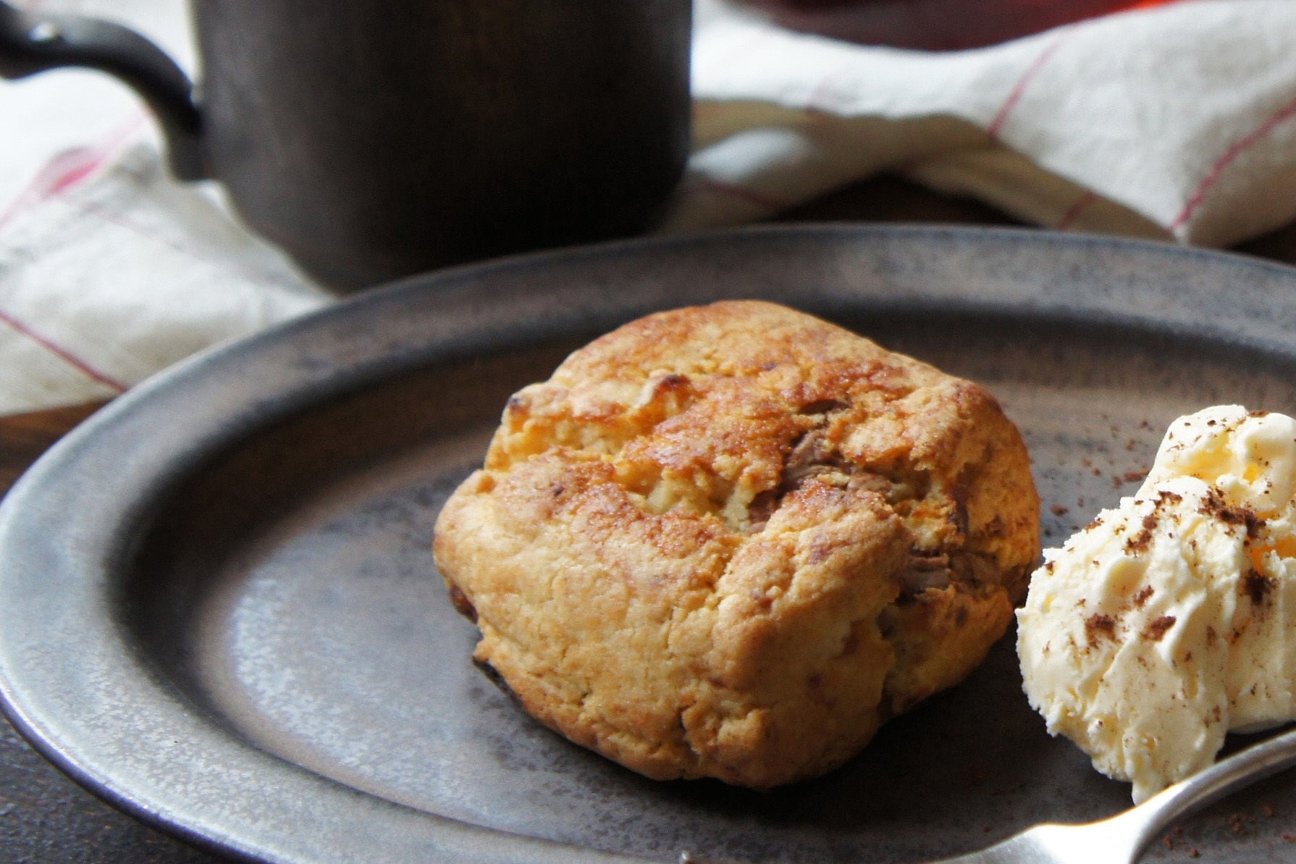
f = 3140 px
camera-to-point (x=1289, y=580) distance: 37.5 cm
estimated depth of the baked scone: 37.9 cm
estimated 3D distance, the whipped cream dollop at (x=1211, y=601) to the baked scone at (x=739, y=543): 5.7 cm
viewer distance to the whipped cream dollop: 37.3 cm
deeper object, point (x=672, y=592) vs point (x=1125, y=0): Point (x=1125, y=0)
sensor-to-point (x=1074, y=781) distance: 37.5 cm
